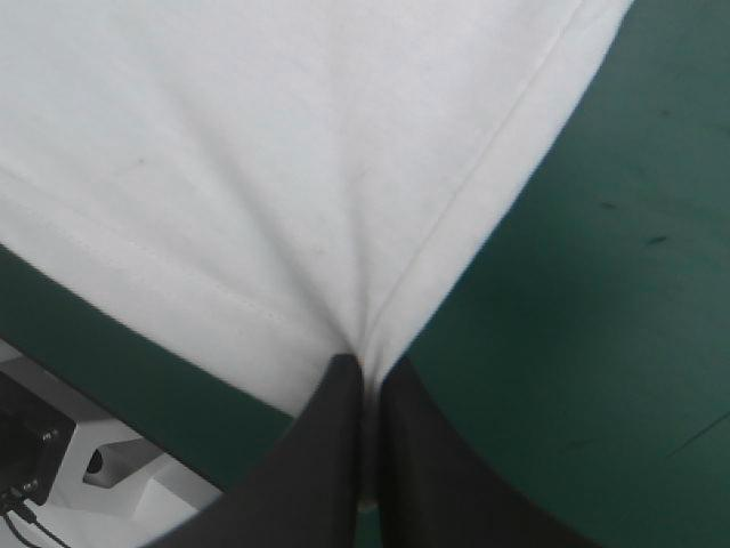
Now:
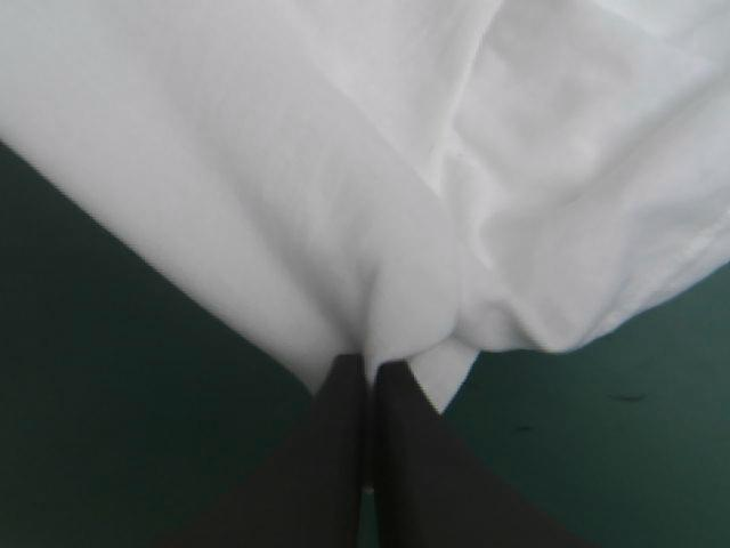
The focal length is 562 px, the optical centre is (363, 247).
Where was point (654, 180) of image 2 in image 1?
out of view
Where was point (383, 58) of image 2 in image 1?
out of view
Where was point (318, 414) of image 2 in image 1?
on the gripper
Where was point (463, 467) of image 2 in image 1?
on the gripper
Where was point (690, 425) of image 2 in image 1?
out of view
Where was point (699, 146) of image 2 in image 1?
out of view
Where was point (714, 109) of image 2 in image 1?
out of view
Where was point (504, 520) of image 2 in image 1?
on the gripper
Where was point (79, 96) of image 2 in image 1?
out of view
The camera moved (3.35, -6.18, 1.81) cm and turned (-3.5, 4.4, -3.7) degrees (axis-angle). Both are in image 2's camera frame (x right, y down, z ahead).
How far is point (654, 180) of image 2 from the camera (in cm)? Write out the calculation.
In image 1: out of view, so can't triangulate
Depth by eye ≈ 12.9 cm
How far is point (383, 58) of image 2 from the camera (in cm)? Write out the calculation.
In image 1: out of view, so can't triangulate
Depth by eye ≈ 14.9 cm
